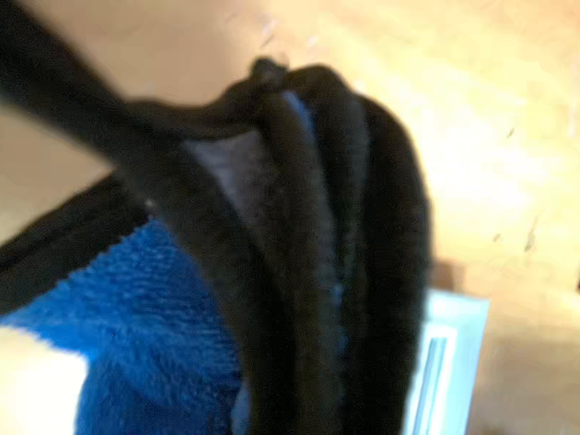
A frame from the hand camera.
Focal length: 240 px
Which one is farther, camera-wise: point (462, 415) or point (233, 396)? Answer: point (462, 415)
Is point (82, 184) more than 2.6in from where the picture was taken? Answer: yes
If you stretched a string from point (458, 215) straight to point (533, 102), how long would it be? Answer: about 3.8in
